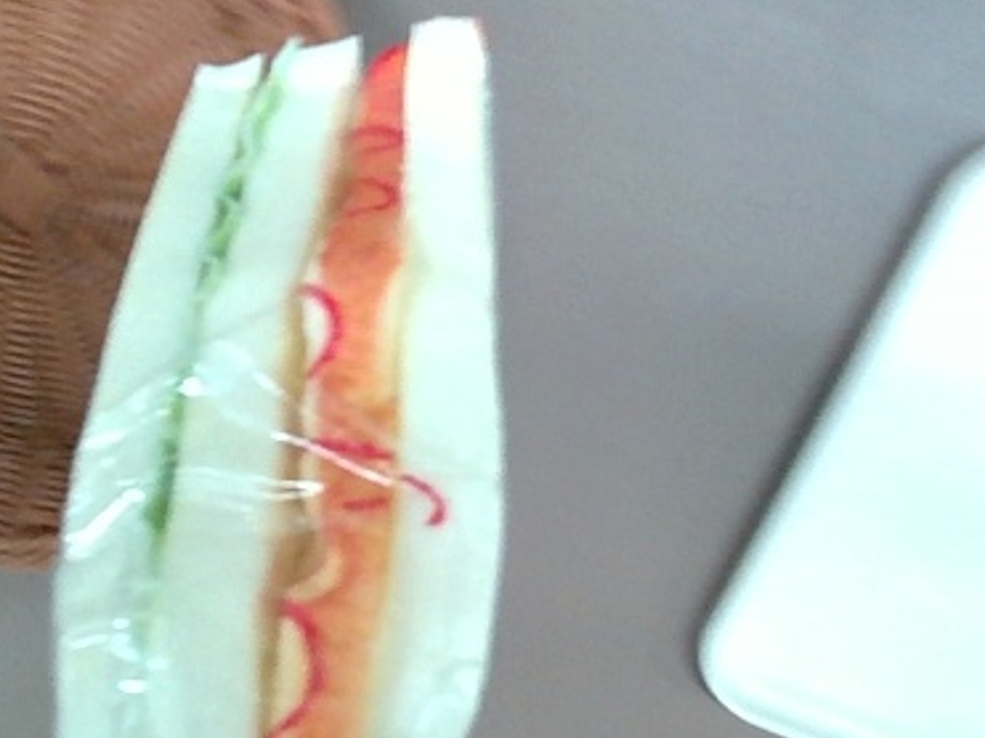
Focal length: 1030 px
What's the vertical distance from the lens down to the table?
About 41.3 centimeters
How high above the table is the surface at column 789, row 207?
About 0.0 centimeters
